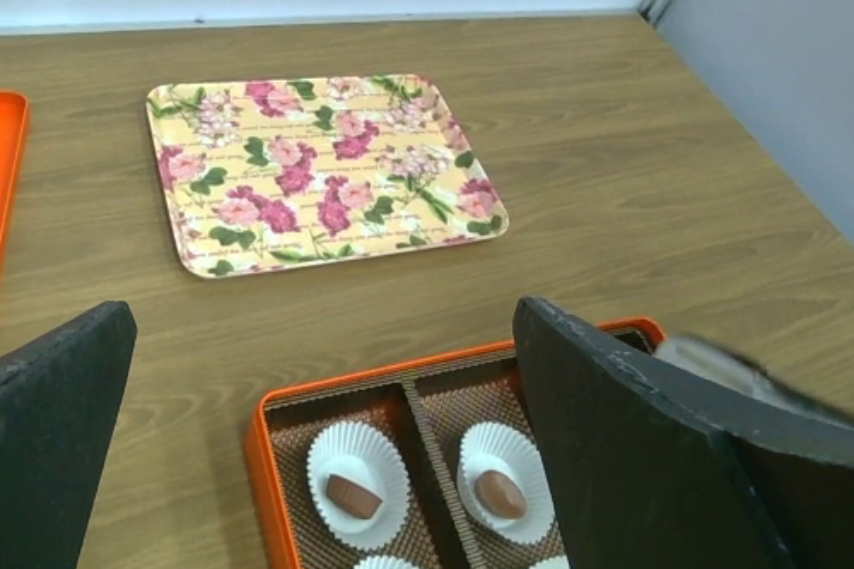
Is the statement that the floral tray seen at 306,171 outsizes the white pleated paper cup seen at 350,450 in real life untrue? no
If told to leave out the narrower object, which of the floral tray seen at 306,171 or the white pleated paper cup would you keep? the floral tray
